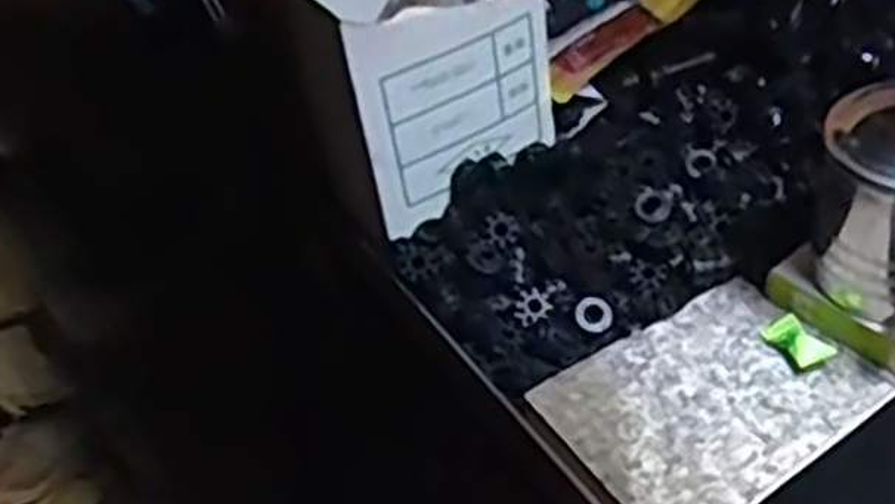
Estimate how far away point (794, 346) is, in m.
0.512
